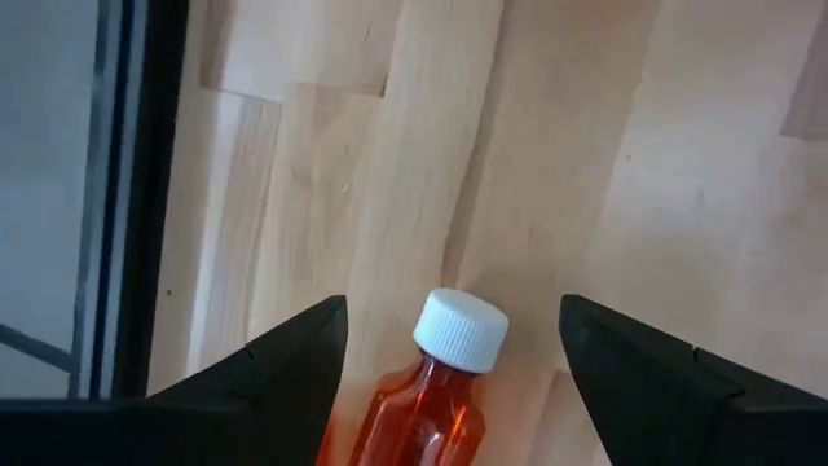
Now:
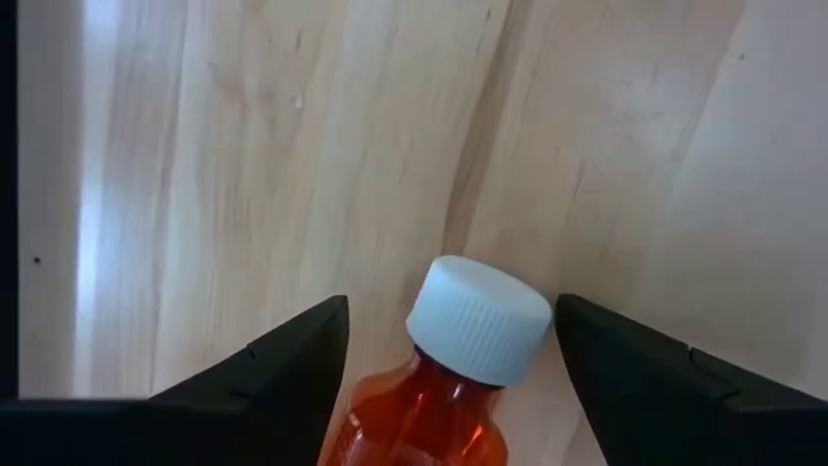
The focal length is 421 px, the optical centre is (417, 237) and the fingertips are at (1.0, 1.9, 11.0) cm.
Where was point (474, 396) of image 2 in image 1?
[460, 382]
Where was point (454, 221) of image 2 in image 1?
[447, 267]
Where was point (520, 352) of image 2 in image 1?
[490, 349]
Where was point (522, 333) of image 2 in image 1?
[489, 337]
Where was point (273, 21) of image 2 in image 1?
[331, 138]
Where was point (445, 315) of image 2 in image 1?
[438, 326]
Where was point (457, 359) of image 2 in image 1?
[447, 355]
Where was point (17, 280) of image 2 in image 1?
[155, 304]
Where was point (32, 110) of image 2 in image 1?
[176, 198]
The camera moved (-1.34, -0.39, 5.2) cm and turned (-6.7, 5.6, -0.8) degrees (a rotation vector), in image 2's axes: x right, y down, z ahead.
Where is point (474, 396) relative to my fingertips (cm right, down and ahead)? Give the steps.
In image 1: (460, 382)
Lens distortion: small
With the camera's turn undone = (460, 382) rotated by (6.7, -5.6, 0.8) degrees = (416, 329)
Disparity in y = 329 - 396 = -67 px
Pixels from centre = 329 - 237 = 92 px
Depth = (focal length · move down - pixels from centre · move ahead) / disparity = (421 · (-0.39) - 92 · 5.2) / (-67) = (-164.19 - 478.4) / (-67) = -642.59 / (-67) = 9.6 cm
Right of the camera = (x - centre x) · depth / focal length = (474 - 417) · 9.6 / 421 = 1.3 cm
Down from the camera = (y - centre y) · depth / focal length = (396 - 237) · 9.6 / 421 = 3.6 cm
From the fingertips = (right, down, depth) - fingertips = (1.3, 3.6, 9.6) - (1.0, 1.9, 11.0) = (0.3, 1.7, -1.4) cm
Would the fingertips close on that exact spot? maybe
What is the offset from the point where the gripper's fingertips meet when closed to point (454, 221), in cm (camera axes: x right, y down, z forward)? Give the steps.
In image 1: (447, 267)
Lens distortion: small
With the camera's turn undone = (447, 267) rotated by (6.7, -5.6, 0.8) degrees = (406, 218)
Disparity in x = 406 - 454 = -48 px
Pixels from centre = 406 - 417 = -11 px
Depth = (focal length · move right - pixels from centre · move ahead) / disparity = (421 · (-1.34) - (-11) · 5.2) / (-48) = (-564.14 - (-57.2)) / (-48) = -506.94 / (-48) = 10.6 cm
Right of the camera = (x - centre x) · depth / focal length = (454 - 417) · 10.6 / 421 = 0.9 cm
Down from the camera = (y - centre y) · depth / focal length = (221 - 237) · 10.6 / 421 = -0.4 cm
From the fingertips = (right, down, depth) - fingertips = (0.9, -0.4, 10.6) - (1.0, 1.9, 11.0) = (-0.1, -2.3, -0.4) cm
Would the fingertips close on that exact spot? no
